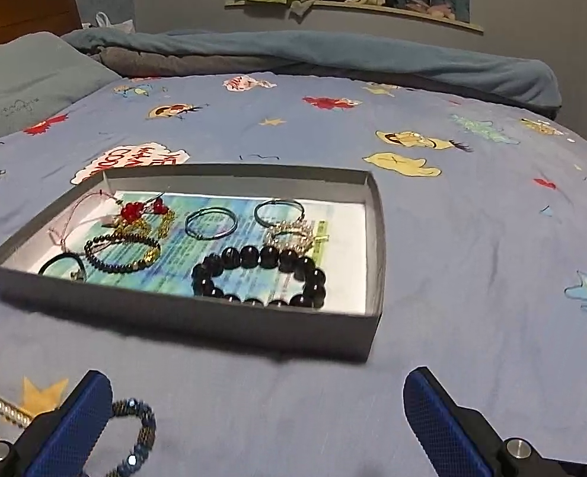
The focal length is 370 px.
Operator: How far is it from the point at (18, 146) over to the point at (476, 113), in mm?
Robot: 1016
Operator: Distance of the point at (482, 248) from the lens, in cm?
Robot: 28.4
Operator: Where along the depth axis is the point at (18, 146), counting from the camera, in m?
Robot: 0.539
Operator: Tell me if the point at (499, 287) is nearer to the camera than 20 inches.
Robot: yes
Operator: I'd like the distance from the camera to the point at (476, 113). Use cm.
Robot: 79.0
